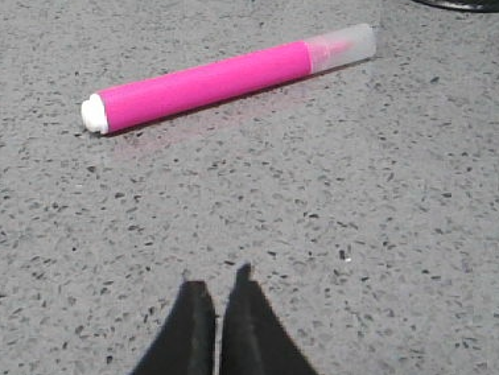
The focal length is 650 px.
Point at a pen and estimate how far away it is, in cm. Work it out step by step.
Pixel: (123, 106)
Opposite edges: (223, 60), (234, 97)
Apparent span = sqrt((234 - 223)^2 + (97 - 60)^2) = 39 px
Physical span ≈ 1.5 cm
Distance from the camera = focal length * physical span / apparent span = 650 * 1.5 / 39 = 25.0 cm
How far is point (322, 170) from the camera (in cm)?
22.2
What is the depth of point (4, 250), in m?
0.191
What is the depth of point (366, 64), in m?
0.287
